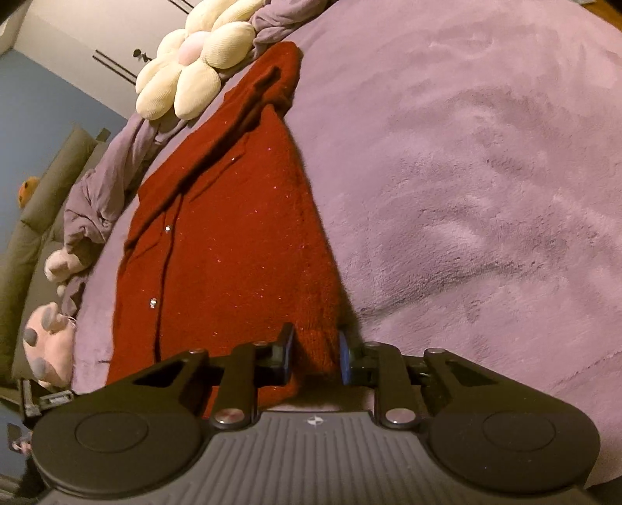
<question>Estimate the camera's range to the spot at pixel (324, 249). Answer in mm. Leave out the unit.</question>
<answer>167</answer>
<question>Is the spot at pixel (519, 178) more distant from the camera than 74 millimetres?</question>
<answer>yes</answer>
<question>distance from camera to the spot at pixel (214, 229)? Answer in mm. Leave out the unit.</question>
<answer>271</answer>
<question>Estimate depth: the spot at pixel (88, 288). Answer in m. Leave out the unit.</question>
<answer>0.890</answer>
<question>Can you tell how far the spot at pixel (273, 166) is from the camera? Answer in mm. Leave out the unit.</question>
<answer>224</answer>
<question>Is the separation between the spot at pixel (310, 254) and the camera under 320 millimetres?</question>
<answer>yes</answer>
